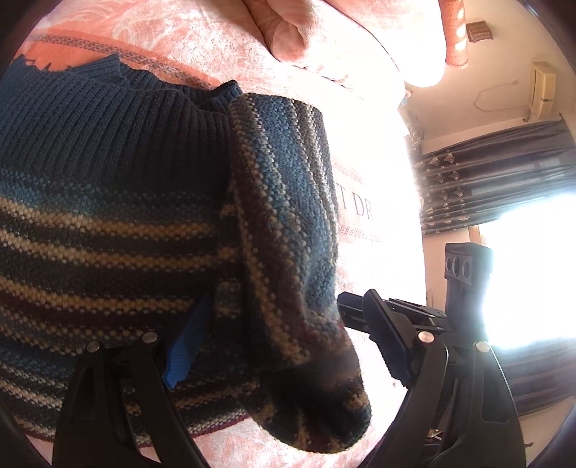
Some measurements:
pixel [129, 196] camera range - 99 millimetres
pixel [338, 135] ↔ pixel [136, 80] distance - 342 millimetres
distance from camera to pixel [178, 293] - 111 millimetres
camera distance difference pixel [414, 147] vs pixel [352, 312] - 1789 millimetres
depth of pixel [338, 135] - 371 millimetres
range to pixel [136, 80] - 113 millimetres
